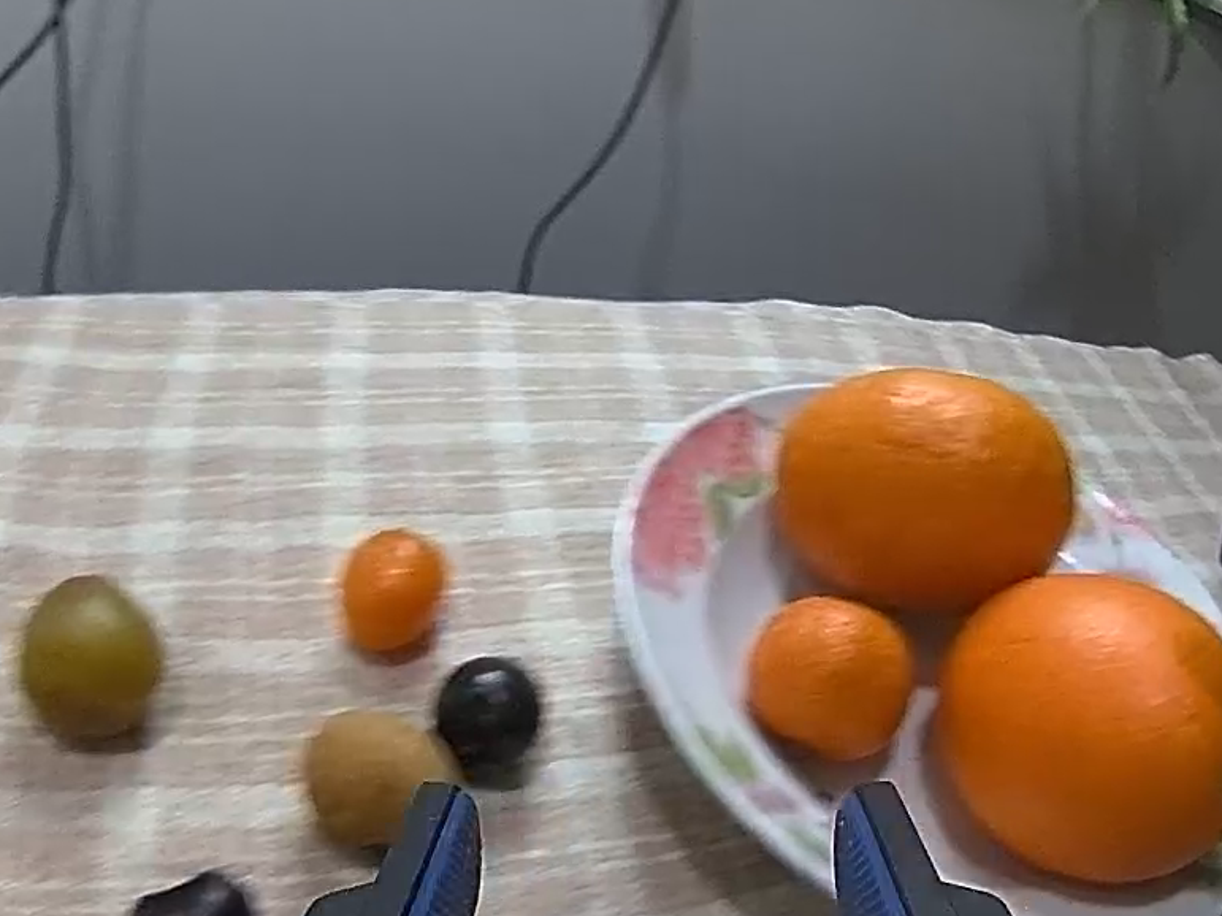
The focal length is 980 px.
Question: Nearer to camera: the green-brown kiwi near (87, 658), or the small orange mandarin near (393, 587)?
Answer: The green-brown kiwi

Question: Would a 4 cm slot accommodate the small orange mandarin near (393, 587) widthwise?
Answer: Yes

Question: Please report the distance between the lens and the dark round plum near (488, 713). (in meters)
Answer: 0.189 m

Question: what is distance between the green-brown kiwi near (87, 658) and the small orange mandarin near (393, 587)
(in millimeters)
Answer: 68 mm

